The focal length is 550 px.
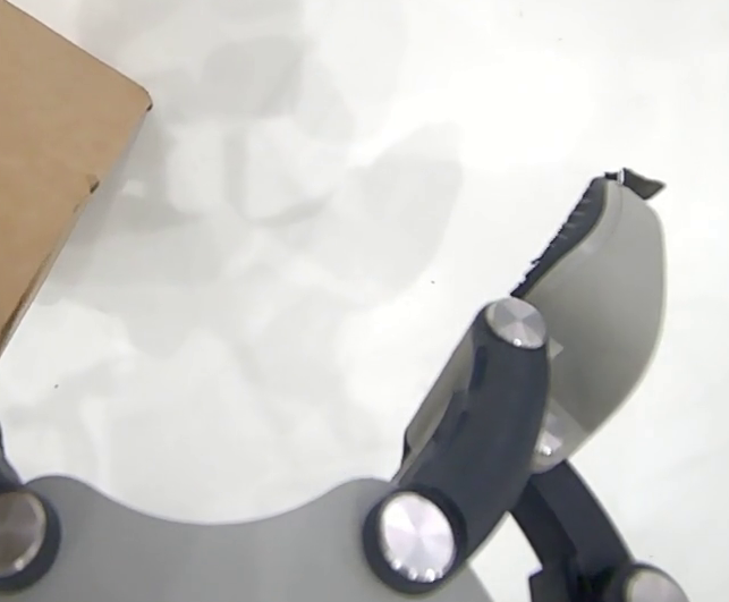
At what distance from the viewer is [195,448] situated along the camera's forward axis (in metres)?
0.228

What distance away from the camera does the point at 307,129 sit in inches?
6.74

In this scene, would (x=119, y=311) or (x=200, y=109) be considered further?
(x=119, y=311)

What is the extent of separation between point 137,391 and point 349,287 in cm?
9.0

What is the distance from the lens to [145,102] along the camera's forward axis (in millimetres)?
145

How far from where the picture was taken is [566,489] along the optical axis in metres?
0.099

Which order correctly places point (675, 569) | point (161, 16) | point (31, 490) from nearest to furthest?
point (31, 490) < point (161, 16) < point (675, 569)

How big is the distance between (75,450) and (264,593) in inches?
7.44

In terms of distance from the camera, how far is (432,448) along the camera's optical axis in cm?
7.9

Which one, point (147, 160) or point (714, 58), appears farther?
point (714, 58)

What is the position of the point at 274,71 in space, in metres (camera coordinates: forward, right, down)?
(0.159, -0.027, -0.069)

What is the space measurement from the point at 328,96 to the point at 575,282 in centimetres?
10.8

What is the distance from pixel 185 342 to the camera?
20.2 cm

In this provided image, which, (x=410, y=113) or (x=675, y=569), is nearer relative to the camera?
(x=410, y=113)

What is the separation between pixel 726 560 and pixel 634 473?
0.094 metres

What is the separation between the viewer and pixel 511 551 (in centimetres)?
29.6

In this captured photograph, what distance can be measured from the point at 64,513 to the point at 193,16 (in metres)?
0.136

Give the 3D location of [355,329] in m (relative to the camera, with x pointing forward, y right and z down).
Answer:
(0.215, -0.006, 0.011)

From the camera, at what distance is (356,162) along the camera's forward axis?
7.14 inches

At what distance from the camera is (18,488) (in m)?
0.060

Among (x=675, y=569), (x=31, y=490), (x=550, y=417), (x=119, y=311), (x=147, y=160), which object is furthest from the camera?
(x=675, y=569)

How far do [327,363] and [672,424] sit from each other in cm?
15.5

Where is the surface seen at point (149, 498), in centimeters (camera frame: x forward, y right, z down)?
(23.6, -9.1, 8.4)
